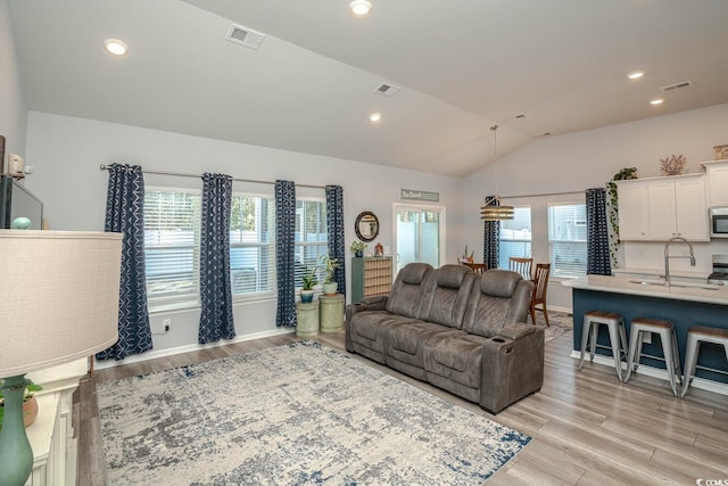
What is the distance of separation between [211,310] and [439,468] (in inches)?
140

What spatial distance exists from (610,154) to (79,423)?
8.21 m

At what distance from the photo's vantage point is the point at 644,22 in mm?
3086

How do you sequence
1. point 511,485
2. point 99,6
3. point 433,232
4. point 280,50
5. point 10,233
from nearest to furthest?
1. point 10,233
2. point 511,485
3. point 99,6
4. point 280,50
5. point 433,232

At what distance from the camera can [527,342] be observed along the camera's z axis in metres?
3.27

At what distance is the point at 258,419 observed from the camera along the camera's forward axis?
2.91 meters

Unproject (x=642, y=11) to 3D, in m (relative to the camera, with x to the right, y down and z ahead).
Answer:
(2.34, -1.94, 2.93)

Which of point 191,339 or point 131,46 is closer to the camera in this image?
point 131,46

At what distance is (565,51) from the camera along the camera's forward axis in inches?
140

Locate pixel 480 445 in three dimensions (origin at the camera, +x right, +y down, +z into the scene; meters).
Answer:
(0.85, 1.47, 2.53)

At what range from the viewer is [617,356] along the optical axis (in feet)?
12.1

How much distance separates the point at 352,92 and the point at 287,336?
3616mm

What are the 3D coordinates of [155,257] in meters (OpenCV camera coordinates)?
(-2.67, 0.19, 4.45)

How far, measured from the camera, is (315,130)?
16.7 feet

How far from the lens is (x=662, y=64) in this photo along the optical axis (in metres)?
3.91

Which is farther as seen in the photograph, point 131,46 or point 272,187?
point 272,187

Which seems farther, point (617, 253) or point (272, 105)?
point (617, 253)

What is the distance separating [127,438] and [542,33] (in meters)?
4.89

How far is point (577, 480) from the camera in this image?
7.13ft

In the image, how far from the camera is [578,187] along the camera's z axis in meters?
6.70

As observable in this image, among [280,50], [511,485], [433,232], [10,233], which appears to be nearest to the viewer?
[10,233]

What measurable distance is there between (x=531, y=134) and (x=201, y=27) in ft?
19.8

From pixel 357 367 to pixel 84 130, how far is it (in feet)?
13.5
